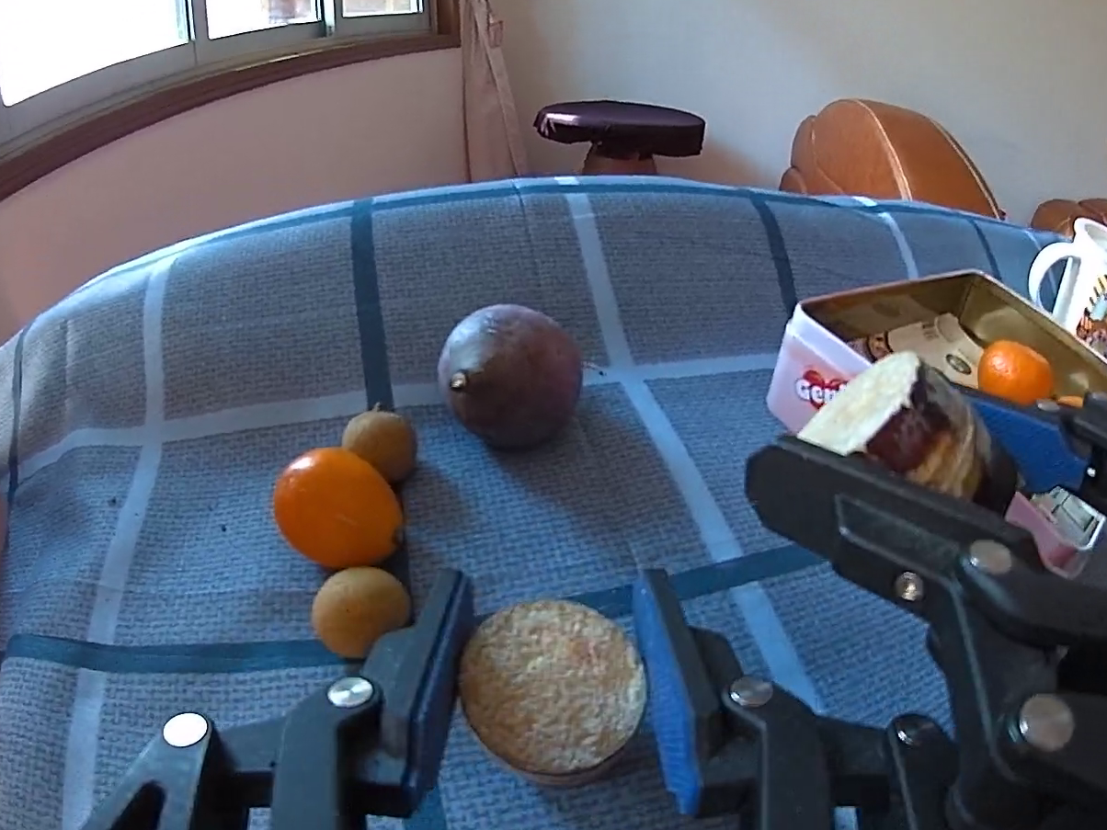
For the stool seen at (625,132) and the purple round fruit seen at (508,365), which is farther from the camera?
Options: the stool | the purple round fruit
the stool
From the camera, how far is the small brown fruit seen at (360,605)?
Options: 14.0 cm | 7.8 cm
14.0 cm
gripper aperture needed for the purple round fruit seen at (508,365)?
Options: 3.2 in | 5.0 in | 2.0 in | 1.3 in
2.0 in
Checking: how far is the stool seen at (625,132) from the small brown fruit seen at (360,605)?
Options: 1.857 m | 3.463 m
1.857 m
